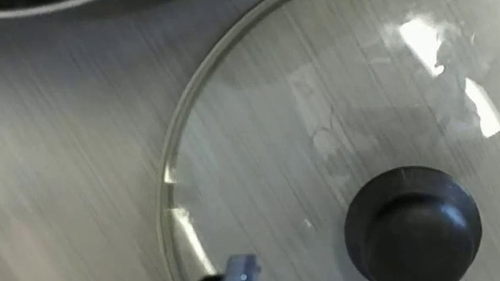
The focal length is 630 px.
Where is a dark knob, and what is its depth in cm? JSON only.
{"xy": [413, 215], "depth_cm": 25.7}
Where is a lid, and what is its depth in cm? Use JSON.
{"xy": [421, 147], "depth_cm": 31.3}
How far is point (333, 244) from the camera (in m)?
0.33
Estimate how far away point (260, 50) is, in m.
0.31
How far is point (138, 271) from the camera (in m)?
0.34
